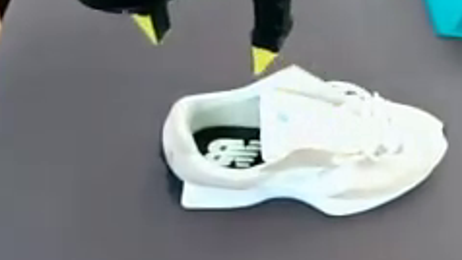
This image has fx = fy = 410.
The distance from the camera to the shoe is 35.1 cm.
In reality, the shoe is 12.5 cm wide.
